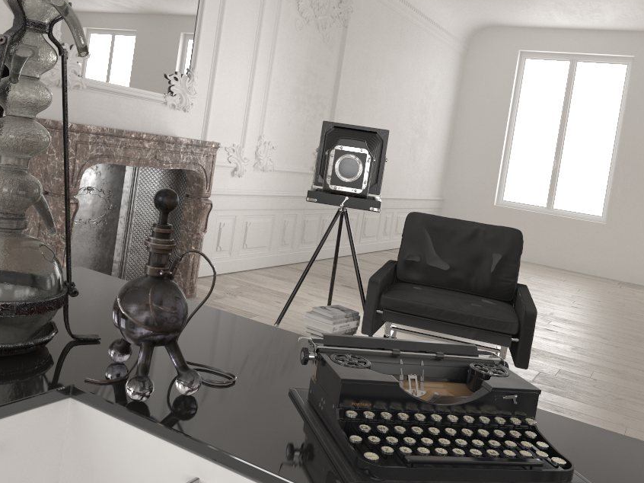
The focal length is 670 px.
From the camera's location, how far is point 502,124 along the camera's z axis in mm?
11320

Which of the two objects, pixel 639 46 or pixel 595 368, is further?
pixel 639 46

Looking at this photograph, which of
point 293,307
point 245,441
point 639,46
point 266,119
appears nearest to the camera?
point 245,441

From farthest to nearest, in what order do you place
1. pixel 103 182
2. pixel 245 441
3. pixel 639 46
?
pixel 639 46 > pixel 103 182 > pixel 245 441

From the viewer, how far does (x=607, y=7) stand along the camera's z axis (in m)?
9.17

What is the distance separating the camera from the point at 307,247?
782 cm

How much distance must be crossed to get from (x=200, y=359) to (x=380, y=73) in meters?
7.87

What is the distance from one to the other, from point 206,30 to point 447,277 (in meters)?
2.85

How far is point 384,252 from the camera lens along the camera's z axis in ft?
31.8

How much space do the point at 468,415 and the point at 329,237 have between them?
23.6 ft

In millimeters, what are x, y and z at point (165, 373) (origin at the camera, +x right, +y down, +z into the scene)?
(-262, 219, 1139)

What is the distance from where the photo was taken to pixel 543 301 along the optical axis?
771cm

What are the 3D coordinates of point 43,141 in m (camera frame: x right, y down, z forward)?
(-0.46, -0.16, 1.08)

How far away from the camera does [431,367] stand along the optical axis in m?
1.14

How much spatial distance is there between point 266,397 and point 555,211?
10.8m

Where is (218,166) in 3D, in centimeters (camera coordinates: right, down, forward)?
(-94, -68, 601)

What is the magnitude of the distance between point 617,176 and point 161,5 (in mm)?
8073

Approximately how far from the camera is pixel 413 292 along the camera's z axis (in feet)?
13.7

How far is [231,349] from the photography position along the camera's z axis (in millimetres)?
1324

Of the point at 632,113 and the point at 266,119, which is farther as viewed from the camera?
the point at 632,113

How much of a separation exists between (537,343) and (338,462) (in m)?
5.08

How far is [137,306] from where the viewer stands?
1.02 metres

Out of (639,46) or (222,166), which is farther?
(639,46)
